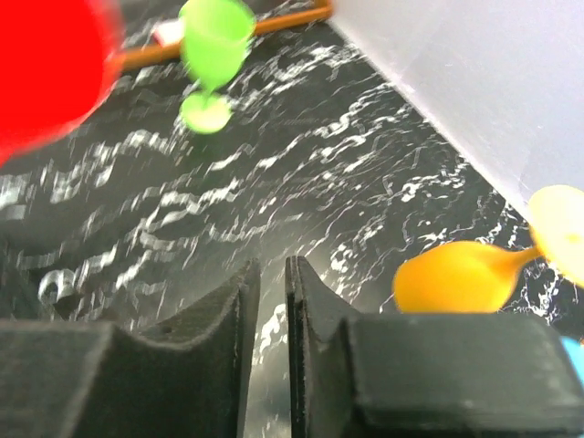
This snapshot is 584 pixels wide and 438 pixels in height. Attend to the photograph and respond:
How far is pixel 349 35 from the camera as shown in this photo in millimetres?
763

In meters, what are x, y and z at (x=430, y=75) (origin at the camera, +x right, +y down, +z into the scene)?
(0.269, -0.288, 0.697)

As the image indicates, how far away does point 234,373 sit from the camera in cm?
8.2

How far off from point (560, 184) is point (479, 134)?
6.52 inches

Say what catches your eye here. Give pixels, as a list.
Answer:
- orange glass [452,278]

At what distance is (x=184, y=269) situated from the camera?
458mm

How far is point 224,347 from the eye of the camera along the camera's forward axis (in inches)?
2.70

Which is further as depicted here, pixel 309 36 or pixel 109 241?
pixel 309 36

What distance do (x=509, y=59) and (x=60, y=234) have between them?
72.4cm

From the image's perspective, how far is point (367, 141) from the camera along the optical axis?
649 mm

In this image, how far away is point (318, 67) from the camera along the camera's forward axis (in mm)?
694

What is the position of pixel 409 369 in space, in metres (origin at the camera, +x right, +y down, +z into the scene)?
(0.010, 0.013, 0.031)

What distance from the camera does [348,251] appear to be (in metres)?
0.540

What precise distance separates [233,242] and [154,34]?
39.5cm

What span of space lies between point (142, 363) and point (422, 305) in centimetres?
33.0

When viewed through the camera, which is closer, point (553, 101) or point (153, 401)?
point (153, 401)

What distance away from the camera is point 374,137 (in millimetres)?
659

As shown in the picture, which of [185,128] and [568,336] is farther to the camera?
[568,336]
